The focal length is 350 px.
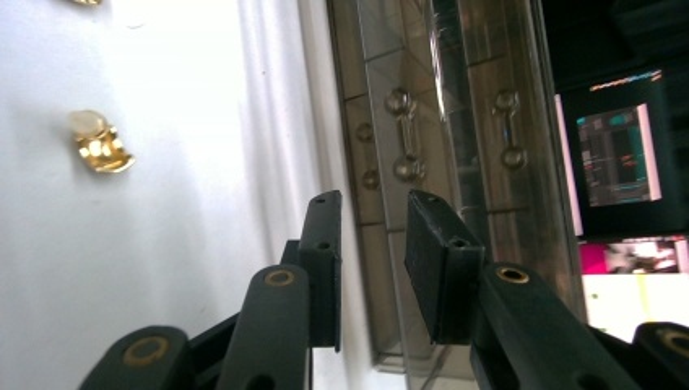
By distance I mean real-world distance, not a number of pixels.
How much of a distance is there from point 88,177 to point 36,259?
0.02 meters

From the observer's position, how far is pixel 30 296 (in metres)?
0.07

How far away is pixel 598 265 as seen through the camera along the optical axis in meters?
1.28

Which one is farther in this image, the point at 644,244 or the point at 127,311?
the point at 644,244

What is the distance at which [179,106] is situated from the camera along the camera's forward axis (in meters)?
0.11

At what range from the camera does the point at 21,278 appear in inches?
2.90

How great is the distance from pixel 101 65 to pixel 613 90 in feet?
5.00

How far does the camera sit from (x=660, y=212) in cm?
119.3

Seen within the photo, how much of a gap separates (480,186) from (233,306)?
0.395 feet

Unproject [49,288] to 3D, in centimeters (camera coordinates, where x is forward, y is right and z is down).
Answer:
(7.7, -6.5, 2.1)

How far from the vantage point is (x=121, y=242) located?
0.300 feet

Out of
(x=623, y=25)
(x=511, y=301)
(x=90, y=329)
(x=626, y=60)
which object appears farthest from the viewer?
(x=623, y=25)

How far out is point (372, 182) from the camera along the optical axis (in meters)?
0.19

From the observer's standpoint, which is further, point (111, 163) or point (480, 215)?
point (480, 215)

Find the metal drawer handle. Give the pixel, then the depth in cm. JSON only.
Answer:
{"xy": [403, 135], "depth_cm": 17.9}

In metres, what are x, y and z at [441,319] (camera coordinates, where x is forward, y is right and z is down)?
(0.076, 0.021, 0.027)

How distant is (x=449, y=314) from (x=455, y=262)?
0.01m

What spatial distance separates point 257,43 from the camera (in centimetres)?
14.9
